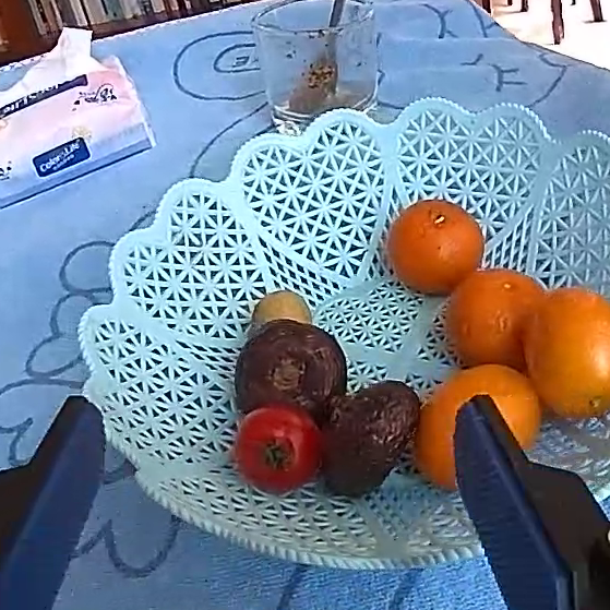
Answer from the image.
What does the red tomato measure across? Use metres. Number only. 0.03
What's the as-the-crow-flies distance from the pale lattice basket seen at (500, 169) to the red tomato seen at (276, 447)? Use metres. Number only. 0.16
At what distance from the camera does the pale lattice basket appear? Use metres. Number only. 0.28
